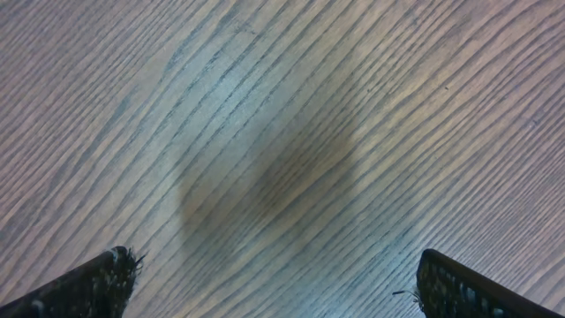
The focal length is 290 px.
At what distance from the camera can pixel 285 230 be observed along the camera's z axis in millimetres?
191

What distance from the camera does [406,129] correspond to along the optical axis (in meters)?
0.189

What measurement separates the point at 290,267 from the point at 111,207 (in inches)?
4.88

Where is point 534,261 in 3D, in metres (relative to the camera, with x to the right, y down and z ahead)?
(0.178, 0.073, 0.199)

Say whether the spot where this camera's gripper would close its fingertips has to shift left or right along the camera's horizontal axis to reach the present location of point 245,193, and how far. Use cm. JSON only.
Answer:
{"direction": "left", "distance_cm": 2.2}

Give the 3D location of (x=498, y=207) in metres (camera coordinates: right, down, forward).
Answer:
(0.150, 0.034, 0.195)

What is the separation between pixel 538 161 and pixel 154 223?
0.860 ft

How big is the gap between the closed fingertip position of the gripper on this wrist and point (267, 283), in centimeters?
11.0

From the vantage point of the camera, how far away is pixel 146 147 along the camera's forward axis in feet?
0.603

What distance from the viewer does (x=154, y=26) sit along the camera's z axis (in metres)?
0.179

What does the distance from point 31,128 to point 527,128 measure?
1.069 ft

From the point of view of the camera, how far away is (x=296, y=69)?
0.184m

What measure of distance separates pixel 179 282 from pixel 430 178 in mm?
182

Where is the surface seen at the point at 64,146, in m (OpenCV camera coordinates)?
(-0.138, -0.007, 0.182)

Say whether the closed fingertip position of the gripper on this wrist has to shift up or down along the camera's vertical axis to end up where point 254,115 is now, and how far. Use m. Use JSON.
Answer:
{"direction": "up", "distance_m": 0.062}

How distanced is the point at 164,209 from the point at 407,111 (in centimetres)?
17.2

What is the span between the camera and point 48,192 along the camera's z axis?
18.3cm

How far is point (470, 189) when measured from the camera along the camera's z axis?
194 mm

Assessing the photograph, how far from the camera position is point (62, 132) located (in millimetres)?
181

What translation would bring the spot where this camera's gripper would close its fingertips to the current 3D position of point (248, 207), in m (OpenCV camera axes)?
(-0.021, -0.002, 0.094)

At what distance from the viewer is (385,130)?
18.8 cm

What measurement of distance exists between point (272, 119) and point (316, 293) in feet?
0.398
